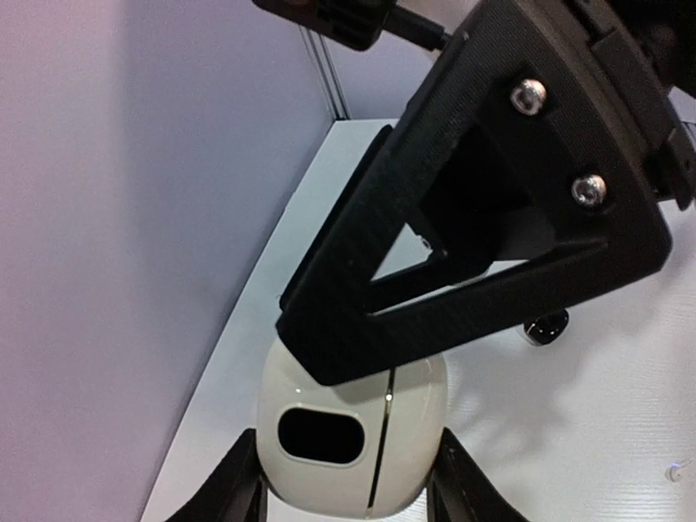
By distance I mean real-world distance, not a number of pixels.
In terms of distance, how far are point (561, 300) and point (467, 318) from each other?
2.0 centimetres

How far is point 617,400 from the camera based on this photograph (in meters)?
0.310

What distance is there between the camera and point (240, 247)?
1.809ft

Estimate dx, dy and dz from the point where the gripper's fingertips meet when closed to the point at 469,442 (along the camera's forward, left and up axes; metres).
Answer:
(0.248, -0.129, -0.141)

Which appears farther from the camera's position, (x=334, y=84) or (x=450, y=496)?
(x=334, y=84)

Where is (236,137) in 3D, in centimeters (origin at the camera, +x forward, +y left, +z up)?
(51.2, 16.0, 17.5)

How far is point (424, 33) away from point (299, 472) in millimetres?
125

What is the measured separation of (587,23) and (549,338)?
397mm

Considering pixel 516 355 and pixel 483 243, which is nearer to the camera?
pixel 483 243

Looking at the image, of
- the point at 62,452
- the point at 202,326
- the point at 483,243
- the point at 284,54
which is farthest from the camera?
the point at 284,54

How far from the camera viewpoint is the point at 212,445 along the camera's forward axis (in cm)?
40.7

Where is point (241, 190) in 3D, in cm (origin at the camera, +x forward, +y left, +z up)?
(54.0, 15.5, 9.9)

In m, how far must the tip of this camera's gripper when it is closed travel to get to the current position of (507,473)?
0.318

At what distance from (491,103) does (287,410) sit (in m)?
0.072

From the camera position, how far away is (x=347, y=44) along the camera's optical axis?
0.112m

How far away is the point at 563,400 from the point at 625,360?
0.094 metres

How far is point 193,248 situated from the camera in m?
0.458

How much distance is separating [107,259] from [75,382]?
13.5 centimetres

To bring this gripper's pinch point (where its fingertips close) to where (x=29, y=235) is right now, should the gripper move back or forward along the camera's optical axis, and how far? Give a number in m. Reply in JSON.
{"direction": "forward", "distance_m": 0.158}

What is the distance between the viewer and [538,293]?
64 millimetres

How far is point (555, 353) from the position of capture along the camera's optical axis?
368 millimetres

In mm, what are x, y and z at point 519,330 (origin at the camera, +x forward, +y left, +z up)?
(399, -205, -86)

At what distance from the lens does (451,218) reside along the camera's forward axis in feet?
0.413

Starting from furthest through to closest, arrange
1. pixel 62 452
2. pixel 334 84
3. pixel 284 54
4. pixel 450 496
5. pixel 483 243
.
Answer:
pixel 334 84
pixel 284 54
pixel 62 452
pixel 483 243
pixel 450 496

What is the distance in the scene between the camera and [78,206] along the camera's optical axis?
298mm

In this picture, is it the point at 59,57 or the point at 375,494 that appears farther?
the point at 59,57

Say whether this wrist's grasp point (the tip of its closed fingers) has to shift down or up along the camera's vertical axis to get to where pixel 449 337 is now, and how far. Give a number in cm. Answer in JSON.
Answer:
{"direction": "up", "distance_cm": 3.8}
